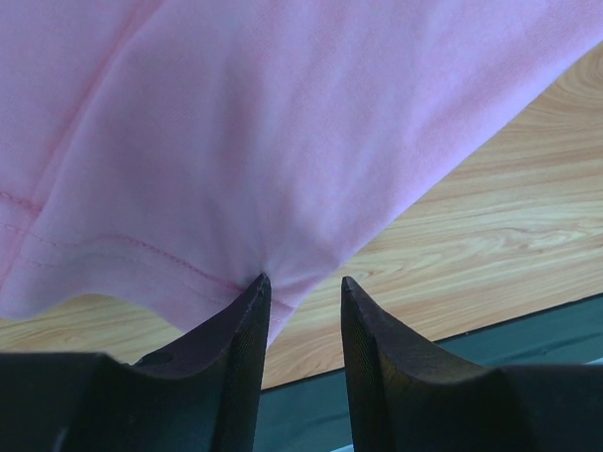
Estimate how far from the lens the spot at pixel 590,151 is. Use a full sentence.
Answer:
Measured from the camera, the spot at pixel 590,151 is 16 cm away.
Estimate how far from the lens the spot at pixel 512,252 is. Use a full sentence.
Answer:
Measured from the camera, the spot at pixel 512,252 is 19 cm away.
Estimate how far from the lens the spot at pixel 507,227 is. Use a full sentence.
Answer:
Measured from the camera, the spot at pixel 507,227 is 18 cm away.
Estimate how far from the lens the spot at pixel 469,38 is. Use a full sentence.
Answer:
Measured from the camera, the spot at pixel 469,38 is 11 cm away.
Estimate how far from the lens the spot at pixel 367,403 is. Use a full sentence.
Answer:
Measured from the camera, the spot at pixel 367,403 is 8 cm away.
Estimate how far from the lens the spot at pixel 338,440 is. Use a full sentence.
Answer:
Measured from the camera, the spot at pixel 338,440 is 29 cm away.
